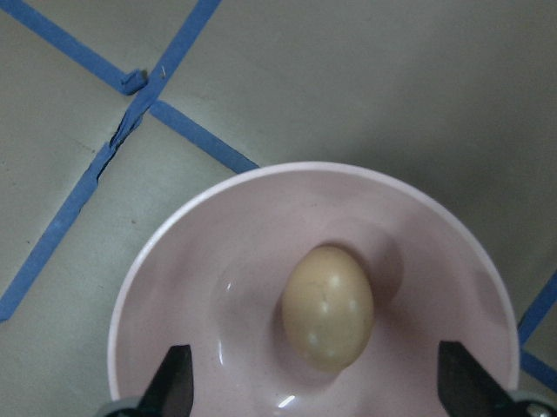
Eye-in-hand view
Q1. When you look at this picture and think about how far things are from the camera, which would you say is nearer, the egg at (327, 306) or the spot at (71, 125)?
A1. egg at (327, 306)

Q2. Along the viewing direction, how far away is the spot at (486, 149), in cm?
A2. 21.1

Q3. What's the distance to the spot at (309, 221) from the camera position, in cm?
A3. 19.8

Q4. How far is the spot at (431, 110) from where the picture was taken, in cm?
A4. 21.0

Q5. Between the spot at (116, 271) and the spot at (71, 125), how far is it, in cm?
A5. 8.1

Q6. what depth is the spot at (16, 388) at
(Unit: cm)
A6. 22.3

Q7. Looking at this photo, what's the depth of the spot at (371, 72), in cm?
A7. 21.0

